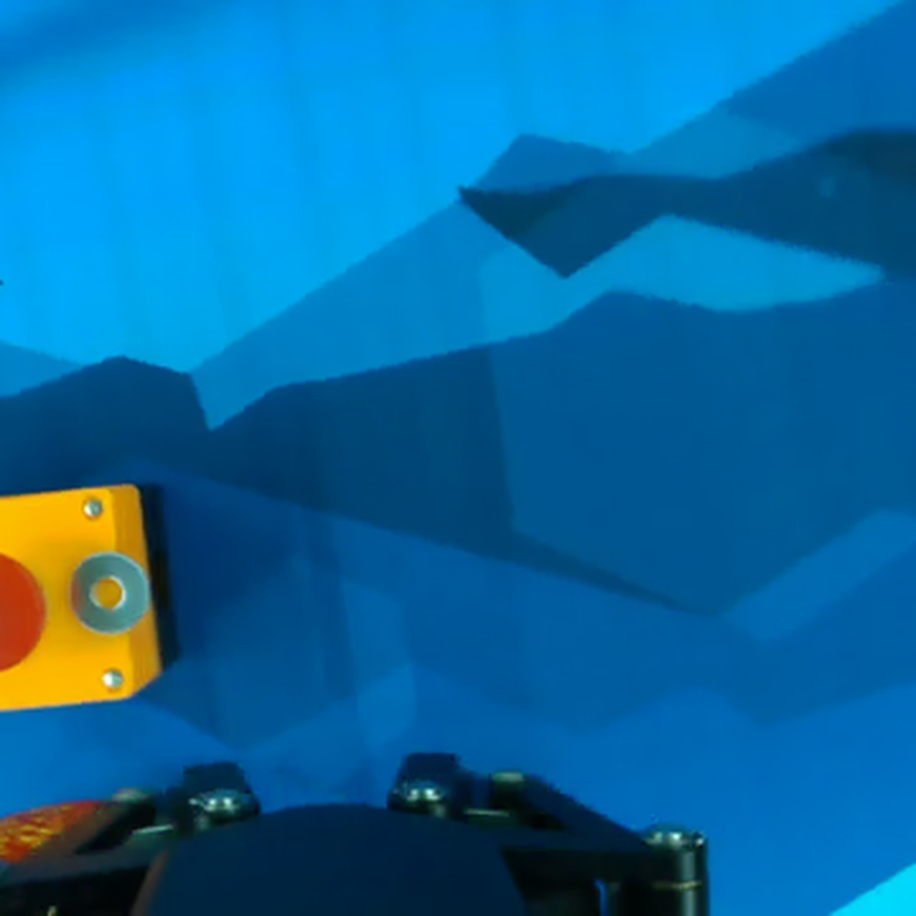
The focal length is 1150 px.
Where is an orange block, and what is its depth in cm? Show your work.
Location: (24, 568)
Opposite edges: (16, 496), (38, 706)
Span in pixels = √((38 - 16)² + (706 - 496)²) = 211 px
Real span ≈ 7.3 cm
Distance = focal length × real span / span in pixels = 1150 × 7.3 / 211 = 39.8 cm
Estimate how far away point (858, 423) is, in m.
0.398
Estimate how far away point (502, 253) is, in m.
0.421
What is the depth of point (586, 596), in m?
0.421
